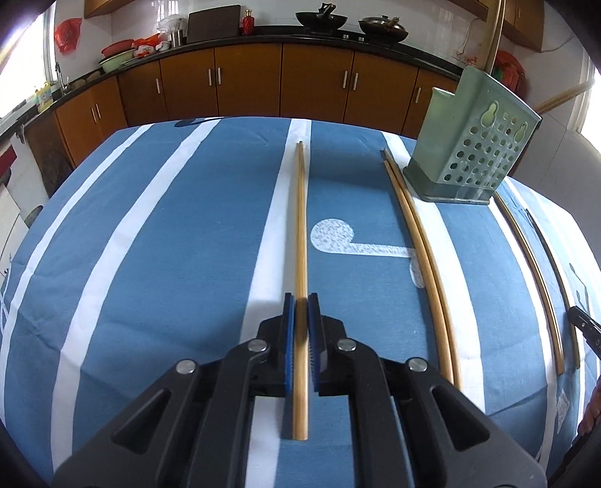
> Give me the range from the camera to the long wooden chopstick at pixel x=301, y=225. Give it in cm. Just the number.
16.6
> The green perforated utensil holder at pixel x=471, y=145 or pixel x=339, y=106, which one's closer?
green perforated utensil holder at pixel x=471, y=145
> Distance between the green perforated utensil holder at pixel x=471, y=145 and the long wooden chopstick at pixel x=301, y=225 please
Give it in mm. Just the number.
176
